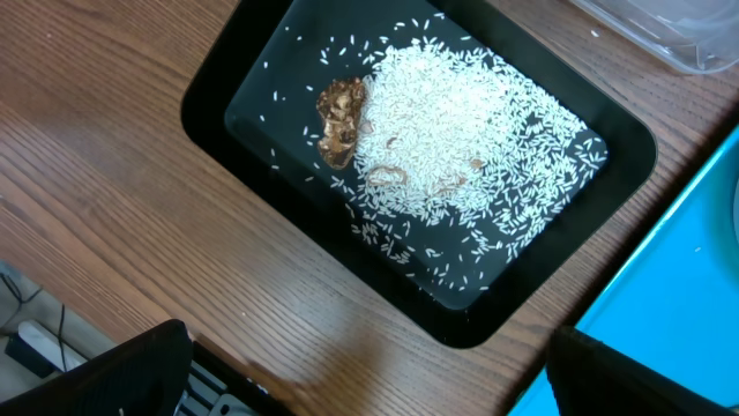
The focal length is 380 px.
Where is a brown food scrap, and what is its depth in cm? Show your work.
Location: (342, 97)
Edge pixels: (328, 164), (345, 80)
Apparent size = √((345 − 328)² + (164 − 80)²) = 86 px
Actual size ≈ 5.9 cm
Distance = focal length × actual size ÷ apparent size = 380 × 5.9 ÷ 86 = 26.1 cm
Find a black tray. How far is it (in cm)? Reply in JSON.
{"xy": [460, 318], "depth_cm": 28.7}
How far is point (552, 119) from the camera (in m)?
0.26
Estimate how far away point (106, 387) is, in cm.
6.6
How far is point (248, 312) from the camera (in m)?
0.33
